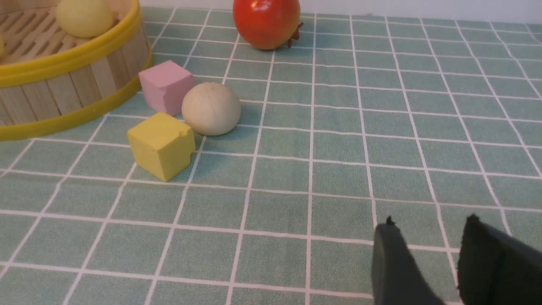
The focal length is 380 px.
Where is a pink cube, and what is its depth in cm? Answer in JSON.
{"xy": [166, 79], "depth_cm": 35.2}
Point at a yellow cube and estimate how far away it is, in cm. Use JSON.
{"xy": [161, 137], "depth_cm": 29.4}
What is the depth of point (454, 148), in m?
0.347
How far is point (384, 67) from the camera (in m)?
0.448
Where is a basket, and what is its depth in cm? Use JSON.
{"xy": [68, 75], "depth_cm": 32.8}
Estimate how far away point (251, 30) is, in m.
0.432
